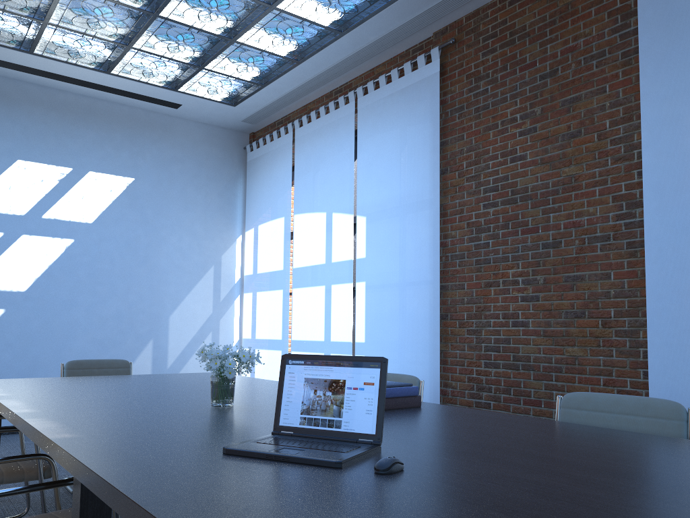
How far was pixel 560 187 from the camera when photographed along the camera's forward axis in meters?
4.45

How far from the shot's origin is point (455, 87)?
212 inches

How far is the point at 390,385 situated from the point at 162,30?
455 centimetres

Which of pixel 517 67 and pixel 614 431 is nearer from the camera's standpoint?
pixel 614 431

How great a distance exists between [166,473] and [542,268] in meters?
3.66

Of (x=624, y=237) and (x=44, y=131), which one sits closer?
(x=624, y=237)

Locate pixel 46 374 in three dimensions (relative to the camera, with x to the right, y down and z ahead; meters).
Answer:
(-3.42, 1.05, 6.84)

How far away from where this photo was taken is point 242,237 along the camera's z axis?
8.45 m

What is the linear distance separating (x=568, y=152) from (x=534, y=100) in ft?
1.83

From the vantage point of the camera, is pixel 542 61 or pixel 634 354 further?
pixel 542 61

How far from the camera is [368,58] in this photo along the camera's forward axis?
616cm

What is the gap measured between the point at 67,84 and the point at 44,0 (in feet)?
6.12

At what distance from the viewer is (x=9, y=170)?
22.1 feet

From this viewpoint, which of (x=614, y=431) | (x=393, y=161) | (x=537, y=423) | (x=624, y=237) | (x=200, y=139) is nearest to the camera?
(x=614, y=431)

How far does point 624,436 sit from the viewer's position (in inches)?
83.9

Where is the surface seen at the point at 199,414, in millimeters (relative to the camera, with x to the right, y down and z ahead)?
(-620, 561, 2548)

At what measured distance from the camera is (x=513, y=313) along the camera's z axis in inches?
186

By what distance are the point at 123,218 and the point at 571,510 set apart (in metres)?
7.15

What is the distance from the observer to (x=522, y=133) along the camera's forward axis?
15.6 ft

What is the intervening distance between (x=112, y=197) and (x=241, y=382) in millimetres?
4292

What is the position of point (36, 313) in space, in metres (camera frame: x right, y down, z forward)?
(-3.53, 0.35, 6.82)

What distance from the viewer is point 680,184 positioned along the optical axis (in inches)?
145

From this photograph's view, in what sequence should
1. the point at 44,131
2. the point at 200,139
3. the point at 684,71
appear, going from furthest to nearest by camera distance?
1. the point at 200,139
2. the point at 44,131
3. the point at 684,71
